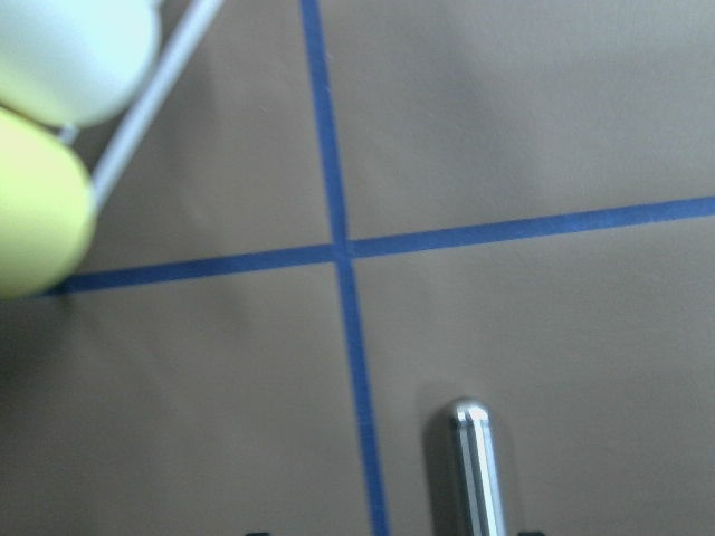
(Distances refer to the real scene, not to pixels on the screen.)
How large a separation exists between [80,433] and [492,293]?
0.238 m

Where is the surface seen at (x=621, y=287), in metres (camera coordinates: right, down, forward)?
(0.135, 0.008, 0.266)

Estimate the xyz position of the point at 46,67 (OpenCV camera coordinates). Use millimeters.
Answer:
(-100, -65, 165)

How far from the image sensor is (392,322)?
275 mm

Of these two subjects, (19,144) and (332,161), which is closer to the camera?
(19,144)

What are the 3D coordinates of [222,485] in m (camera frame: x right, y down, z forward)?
(-0.074, 0.117, 0.284)

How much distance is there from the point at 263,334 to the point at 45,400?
12.9 centimetres

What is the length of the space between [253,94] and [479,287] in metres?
0.156

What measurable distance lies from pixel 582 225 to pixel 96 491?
300mm

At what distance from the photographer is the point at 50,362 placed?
287 mm

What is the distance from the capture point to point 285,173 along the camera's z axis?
0.274 m

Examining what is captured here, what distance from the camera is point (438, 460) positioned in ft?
0.908

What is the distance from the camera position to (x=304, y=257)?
276 mm

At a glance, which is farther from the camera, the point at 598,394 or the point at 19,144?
the point at 598,394

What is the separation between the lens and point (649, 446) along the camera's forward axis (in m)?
0.268

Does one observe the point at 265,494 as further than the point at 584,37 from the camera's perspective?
Yes

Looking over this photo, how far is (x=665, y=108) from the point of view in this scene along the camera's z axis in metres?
0.261

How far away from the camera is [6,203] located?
0.515 feet

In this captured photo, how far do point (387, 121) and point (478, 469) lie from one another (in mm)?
186

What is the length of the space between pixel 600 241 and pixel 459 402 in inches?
4.35

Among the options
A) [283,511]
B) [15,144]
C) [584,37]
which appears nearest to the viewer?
[15,144]

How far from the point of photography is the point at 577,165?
26.5cm

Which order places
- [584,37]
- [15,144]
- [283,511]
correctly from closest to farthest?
[15,144], [584,37], [283,511]
